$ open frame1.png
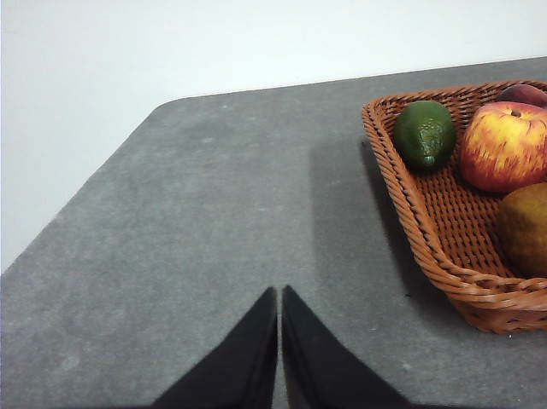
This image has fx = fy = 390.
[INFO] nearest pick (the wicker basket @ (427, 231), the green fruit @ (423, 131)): the wicker basket
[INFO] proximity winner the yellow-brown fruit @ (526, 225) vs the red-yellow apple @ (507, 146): the yellow-brown fruit
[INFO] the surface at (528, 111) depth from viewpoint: 30.8 cm
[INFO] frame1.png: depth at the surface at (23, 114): 75.6 cm
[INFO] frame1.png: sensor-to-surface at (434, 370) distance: 22.0 cm
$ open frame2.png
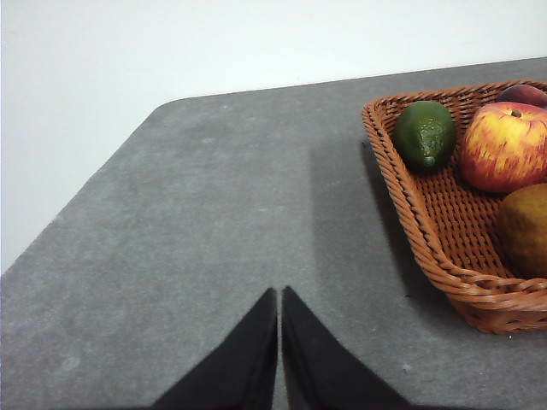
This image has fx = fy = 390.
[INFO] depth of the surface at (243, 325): 9.7 cm
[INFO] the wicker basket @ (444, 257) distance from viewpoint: 20.8 cm
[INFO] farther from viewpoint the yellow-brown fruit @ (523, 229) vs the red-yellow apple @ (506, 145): the red-yellow apple
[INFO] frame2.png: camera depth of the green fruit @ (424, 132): 34.9 cm
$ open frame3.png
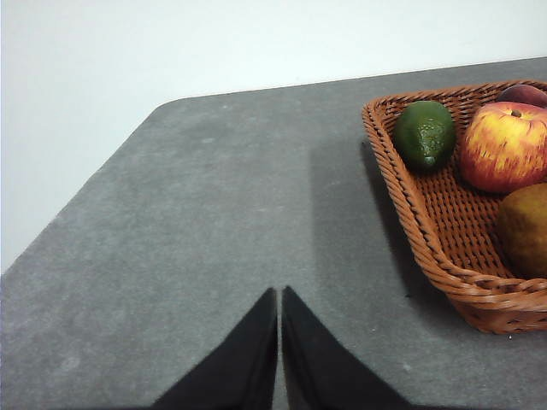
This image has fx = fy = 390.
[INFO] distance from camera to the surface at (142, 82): 71.7 cm
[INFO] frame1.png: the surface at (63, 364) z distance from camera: 25.5 cm
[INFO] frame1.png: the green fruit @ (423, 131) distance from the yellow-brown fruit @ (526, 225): 13.5 cm
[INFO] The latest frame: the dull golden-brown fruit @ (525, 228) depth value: 24.4 cm
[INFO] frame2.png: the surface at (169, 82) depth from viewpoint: 71.5 cm
